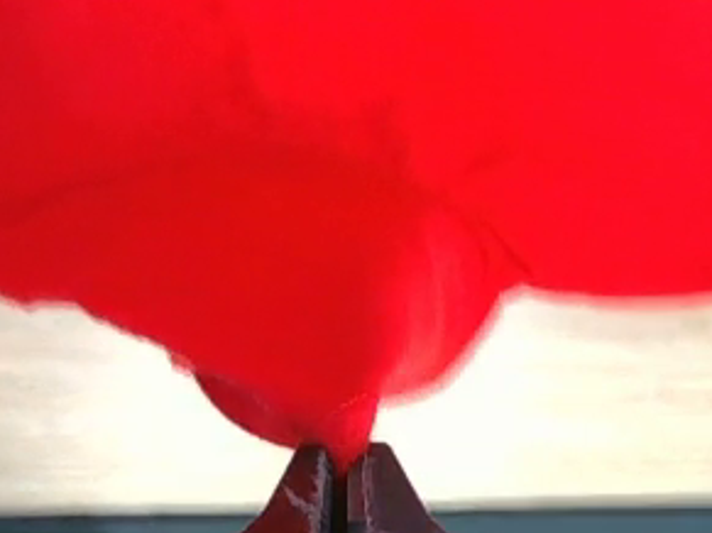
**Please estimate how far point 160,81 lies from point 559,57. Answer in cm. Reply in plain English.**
In the real scene, point 160,81 and point 559,57 are separated by 15.5cm, point to point.

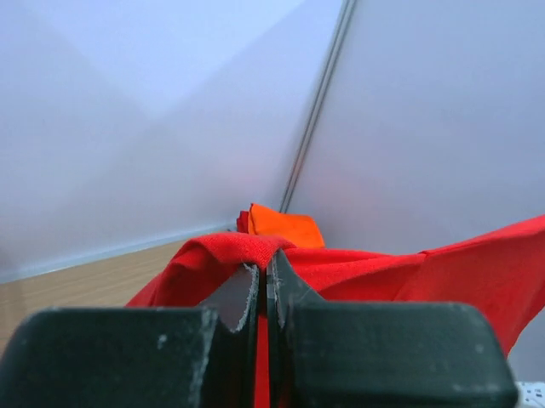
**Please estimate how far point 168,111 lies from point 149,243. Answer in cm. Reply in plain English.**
In the real scene, point 168,111 and point 149,243 are separated by 40.9cm, point to point.

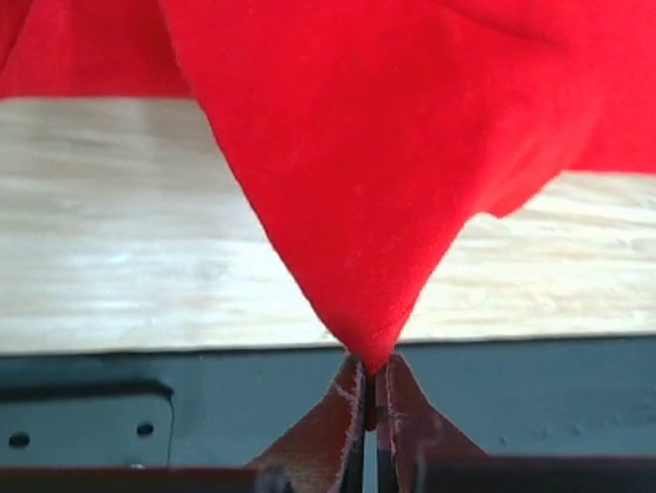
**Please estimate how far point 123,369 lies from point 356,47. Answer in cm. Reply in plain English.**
In the real scene, point 123,369 and point 356,47 are separated by 13.9cm, point to point.

